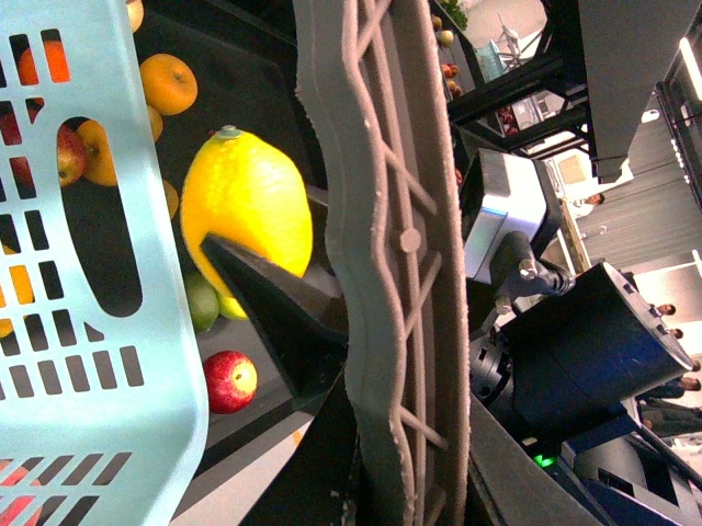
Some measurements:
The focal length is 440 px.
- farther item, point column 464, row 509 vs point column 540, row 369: point column 540, row 369
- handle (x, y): column 384, row 275
